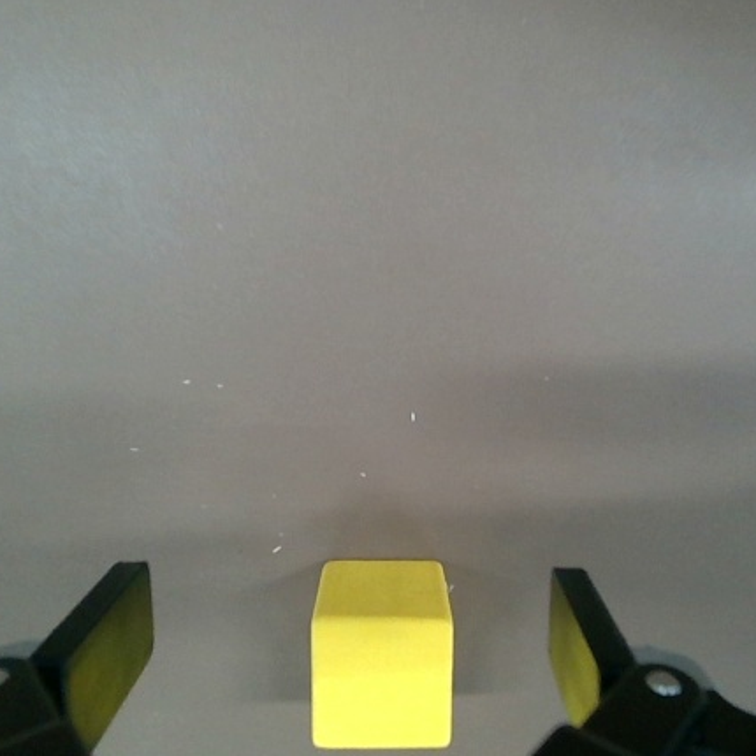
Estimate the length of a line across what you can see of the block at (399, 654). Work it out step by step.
Actual size ≈ 5.0 cm
Endpoints: (310, 654), (454, 654)
Size in the image = 454 - 310 = 144 px
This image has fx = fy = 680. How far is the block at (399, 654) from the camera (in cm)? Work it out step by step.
Depth = focal length × actual size / size in the image = 680 × 5.0 / 144 = 23.6 cm
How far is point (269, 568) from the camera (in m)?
0.279
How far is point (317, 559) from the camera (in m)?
0.279
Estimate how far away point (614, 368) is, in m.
0.272
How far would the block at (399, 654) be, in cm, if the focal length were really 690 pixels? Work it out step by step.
Depth = focal length × actual size / size in the image = 690 × 5.0 / 144 = 24.0 cm
